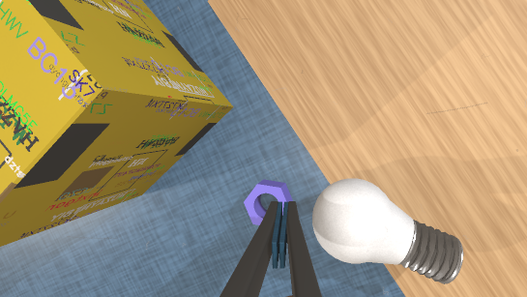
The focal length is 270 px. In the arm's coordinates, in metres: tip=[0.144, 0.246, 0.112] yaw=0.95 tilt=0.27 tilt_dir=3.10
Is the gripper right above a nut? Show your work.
Nut: pixel (256, 202)
Going straight down, the gripper lands at: (293, 197)
Offset right in the image ≈ -0.022 m
Offset up in the image ≈ -0.002 m
Image right, in the arm's axes = (cos(yaw), sin(yaw)) = (cos(0.95), sin(0.95)) = (0.582, 0.813)
Image up, in the arm's axes = (-sin(yaw), cos(yaw)) = (-0.813, 0.582)
Move = offset right · image right + offset up · image up = -0.022 · (0.582, 0.813) + (-0.002) · (-0.813, 0.582) = (-0.011, -0.019) m
New position = tip + move = (0.144, 0.246) + (-0.011, -0.019) = (0.133, 0.227) m
Distance to move = √((-0.011)² + (-0.019)²) = 0.022 m
Lined up (within 0.02 m)? 0.022 ≥ 0.02, so no
